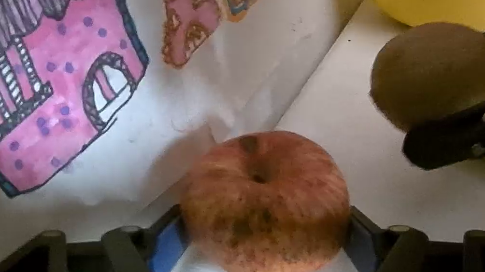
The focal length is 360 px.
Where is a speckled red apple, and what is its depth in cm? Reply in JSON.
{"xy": [264, 207], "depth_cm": 11.5}
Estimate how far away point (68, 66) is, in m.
0.101
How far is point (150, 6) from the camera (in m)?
0.129
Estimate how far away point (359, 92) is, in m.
0.265
